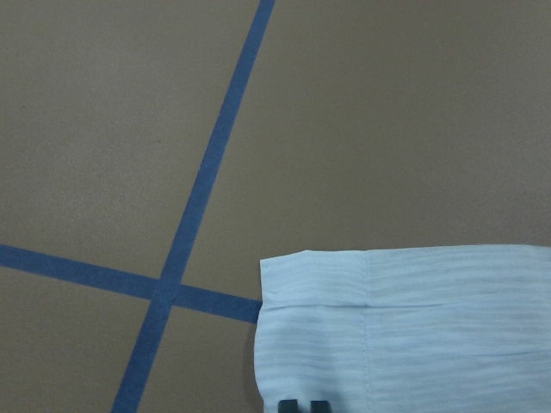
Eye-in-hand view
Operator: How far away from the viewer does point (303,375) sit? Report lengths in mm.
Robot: 162 millimetres.
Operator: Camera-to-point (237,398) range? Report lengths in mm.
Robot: 161 millimetres.
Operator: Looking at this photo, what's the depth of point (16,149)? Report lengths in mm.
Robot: 217 millimetres.
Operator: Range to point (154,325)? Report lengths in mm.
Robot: 174 millimetres.
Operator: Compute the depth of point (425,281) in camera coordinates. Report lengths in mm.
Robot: 182 millimetres.
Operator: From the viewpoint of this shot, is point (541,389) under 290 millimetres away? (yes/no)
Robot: Yes.
